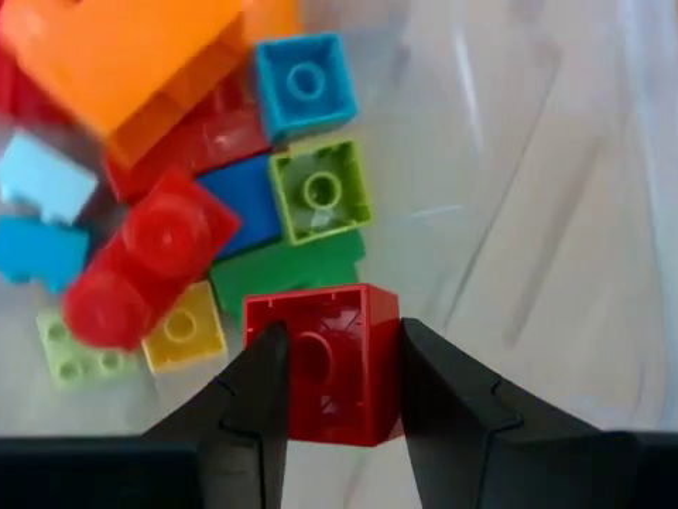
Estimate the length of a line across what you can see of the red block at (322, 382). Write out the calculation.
True size ≈ 3.2 cm
Edge pixels: (322, 289), (322, 443)
Size in pixels = 443 − 289 = 154 px
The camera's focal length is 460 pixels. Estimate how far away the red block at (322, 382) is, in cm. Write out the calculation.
Depth = focal length × true size ÷ size in pixels = 460 × 3.2 ÷ 154 = 9.6 cm
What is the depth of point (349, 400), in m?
0.09
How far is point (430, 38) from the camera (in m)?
0.23
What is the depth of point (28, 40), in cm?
13.7
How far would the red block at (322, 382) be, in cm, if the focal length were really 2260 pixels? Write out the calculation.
Depth = focal length × true size ÷ size in pixels = 2260 × 3.2 ÷ 154 = 47.0 cm
